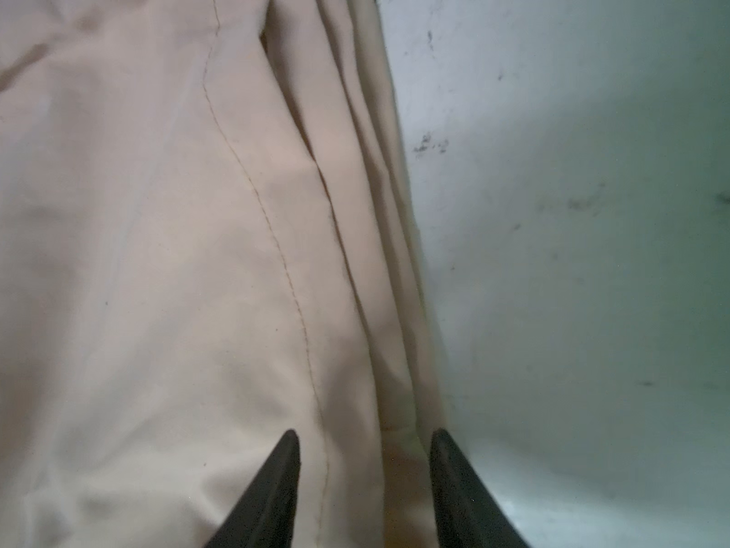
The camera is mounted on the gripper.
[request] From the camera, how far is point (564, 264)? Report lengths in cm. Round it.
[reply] Roughly 10 cm.
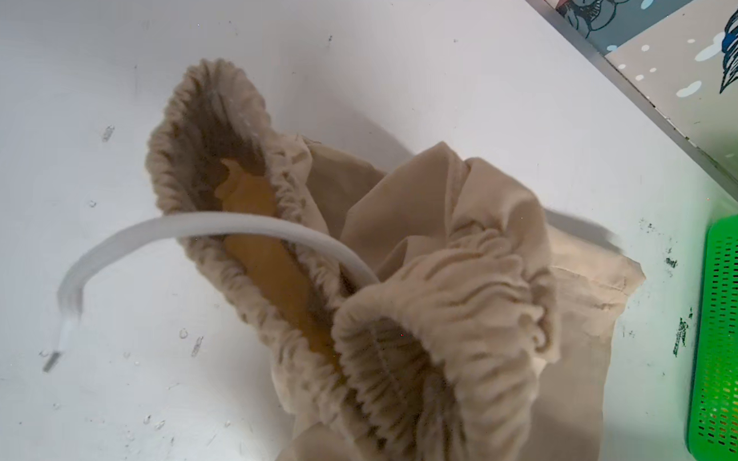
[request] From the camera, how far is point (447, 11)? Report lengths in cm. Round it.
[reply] Roughly 33 cm.
